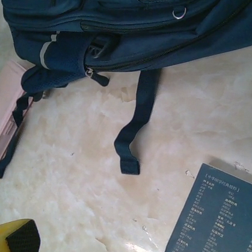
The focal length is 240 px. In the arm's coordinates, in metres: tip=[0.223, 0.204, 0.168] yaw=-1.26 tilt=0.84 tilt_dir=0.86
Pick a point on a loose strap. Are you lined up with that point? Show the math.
Loose strap: pixel (136, 121)
Spot straight below the gripper: (228, 211)
Offset right in the image ≈ -0.103 m
Offset up in the image ≈ 0.105 m
Image right, in the arm's axes = (cos(yaw), sin(yaw)) = (cos(-1.26), sin(-1.26)) = (0.306, -0.952)
Image up, in the arm's axes = (-sin(yaw), cos(yaw)) = (0.952, 0.306)
Move = offset right * image right + offset up * image up = -0.103 * (0.306, -0.952) + 0.105 * (0.952, 0.306) = (0.068, 0.130) m
Goal = tip + move = (0.223, 0.204) + (0.068, 0.130) = (0.291, 0.334) m
Length of the move = sqrt(0.068^2 + 0.130^2) = 0.147 m
Lined up (within 0.02 m)? 0.147 >= 0.02, so no
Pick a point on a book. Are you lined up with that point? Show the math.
Book: pixel (238, 236)
Spot straight below the gripper: (228, 211)
Offset right in the image ≈ 0.007 m
Offset up in the image ≈ -0.021 m
Image right, in the arm's axes = (cos(yaw), sin(yaw)) = (cos(-1.26), sin(-1.26)) = (0.306, -0.952)
Image up, in the arm's axes = (-sin(yaw), cos(yaw)) = (0.952, 0.306)
Move = offset right * image right + offset up * image up = 0.007 * (0.306, -0.952) + (-0.021) * (0.952, 0.306) = (-0.018, -0.013) m
Goal = tip + move = (0.223, 0.204) + (-0.018, -0.013) = (0.205, 0.191) m
Length of the move = sqrt((-0.018)^2 + (-0.013)^2) = 0.022 m
Lined up (within 0.02 m)? 0.022 >= 0.02, so no
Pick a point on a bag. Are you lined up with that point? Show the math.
Bag: pixel (136, 25)
Spot straight below the gripper: (228, 211)
Offset right in the image ≈ -0.067 m
Offset up in the image ≈ 0.190 m
Image right, in the arm's axes = (cos(yaw), sin(yaw)) = (cos(-1.26), sin(-1.26)) = (0.306, -0.952)
Image up, in the arm's axes = (-sin(yaw), cos(yaw)) = (0.952, 0.306)
Move = offset right * image right + offset up * image up = -0.067 * (0.306, -0.952) + 0.190 * (0.952, 0.306) = (0.160, 0.122) m
Goal = tip + move = (0.223, 0.204) + (0.160, 0.122) = (0.383, 0.326) m
Length of the move = sqrt(0.160^2 + 0.122^2) = 0.201 m
Lined up (within 0.02 m)? 0.201 >= 0.02, so no
